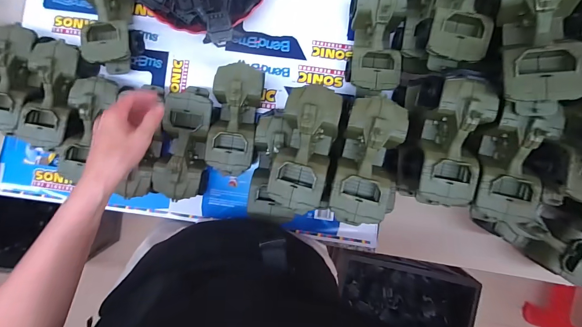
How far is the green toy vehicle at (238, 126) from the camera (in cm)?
51.1
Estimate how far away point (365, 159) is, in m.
0.394
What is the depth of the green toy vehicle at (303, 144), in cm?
43.6
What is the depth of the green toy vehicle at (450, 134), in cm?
41.6
